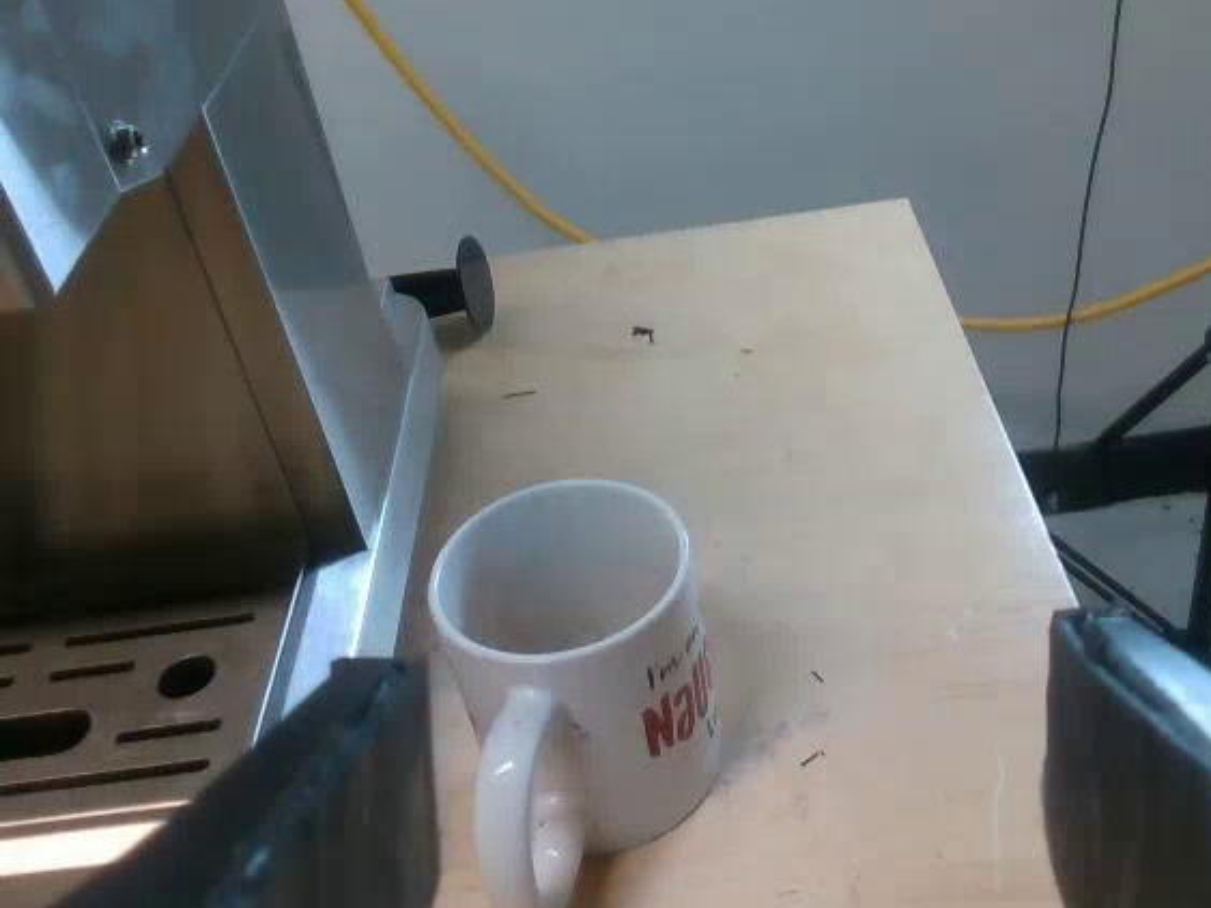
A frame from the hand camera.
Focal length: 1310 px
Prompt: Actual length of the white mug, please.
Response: Somewhere around 12.1 cm.

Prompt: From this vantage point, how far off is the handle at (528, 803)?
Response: The camera is 36.0 cm from the handle at (528, 803).

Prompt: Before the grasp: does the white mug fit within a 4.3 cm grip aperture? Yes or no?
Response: no

